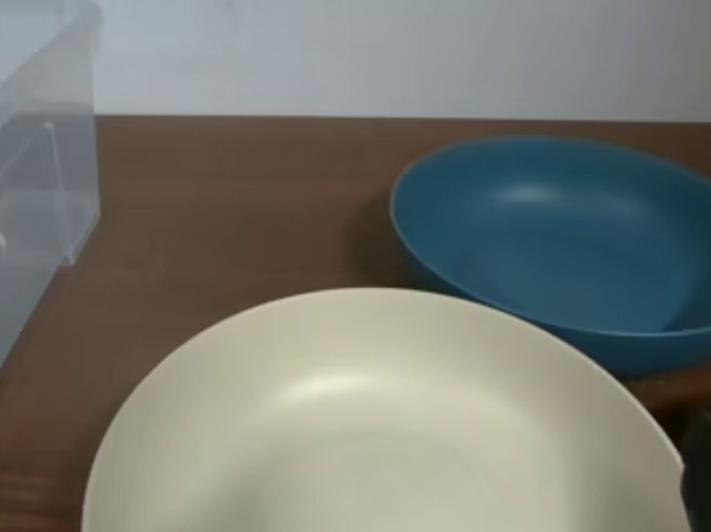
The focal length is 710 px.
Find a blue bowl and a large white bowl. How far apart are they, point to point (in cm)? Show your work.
Blue bowl: at (570, 232), depth ≈ 45.4 cm
Large white bowl: at (376, 443), depth ≈ 30.3 cm
Difference in the image plane ≈ 16.2 cm
Depth difference = 45.4 − 30.3 = 15.1 cm
Distance = √(difference in the image plane² + depth difference²) = √(16.2² + 15.1²) = 22.1 cm
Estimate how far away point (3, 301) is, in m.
0.339
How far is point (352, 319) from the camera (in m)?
0.317
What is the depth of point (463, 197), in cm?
45.9
